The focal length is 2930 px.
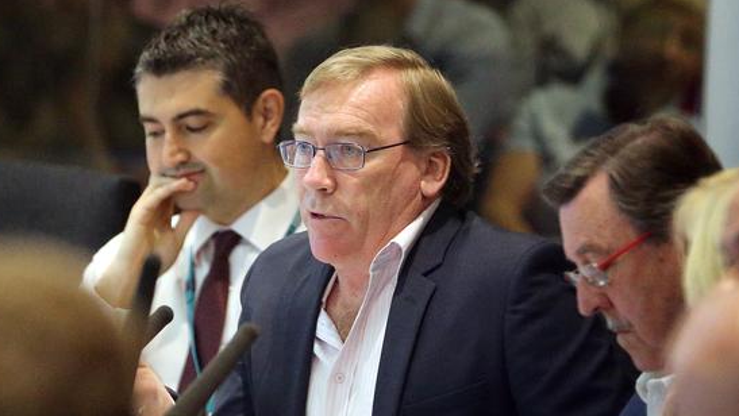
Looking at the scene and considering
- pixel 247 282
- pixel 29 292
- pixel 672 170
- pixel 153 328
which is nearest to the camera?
pixel 29 292

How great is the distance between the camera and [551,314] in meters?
5.04

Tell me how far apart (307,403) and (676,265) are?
3.16ft

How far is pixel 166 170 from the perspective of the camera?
666cm

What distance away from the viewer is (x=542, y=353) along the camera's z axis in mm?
4959

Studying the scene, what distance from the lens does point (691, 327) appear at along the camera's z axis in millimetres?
2296

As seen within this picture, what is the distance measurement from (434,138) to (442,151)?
0.04 meters

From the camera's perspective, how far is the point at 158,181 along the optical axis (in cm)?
668

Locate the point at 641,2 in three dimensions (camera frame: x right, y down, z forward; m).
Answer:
(0.99, -0.75, 10.69)

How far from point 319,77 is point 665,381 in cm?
125

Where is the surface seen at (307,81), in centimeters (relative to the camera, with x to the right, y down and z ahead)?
(-12, -24, 549)

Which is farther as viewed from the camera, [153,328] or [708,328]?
[153,328]

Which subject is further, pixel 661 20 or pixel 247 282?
pixel 661 20

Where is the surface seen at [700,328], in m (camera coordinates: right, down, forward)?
(0.26, 0.09, 2.26)

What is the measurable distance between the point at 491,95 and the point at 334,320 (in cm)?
543

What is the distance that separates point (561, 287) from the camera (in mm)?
5131

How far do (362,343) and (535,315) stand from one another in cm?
35

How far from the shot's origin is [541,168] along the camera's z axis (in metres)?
10.9

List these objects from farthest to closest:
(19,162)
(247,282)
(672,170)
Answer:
(19,162)
(247,282)
(672,170)

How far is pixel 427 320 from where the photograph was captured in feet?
17.0

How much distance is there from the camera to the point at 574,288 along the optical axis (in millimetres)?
5151

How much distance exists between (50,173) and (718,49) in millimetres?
1696
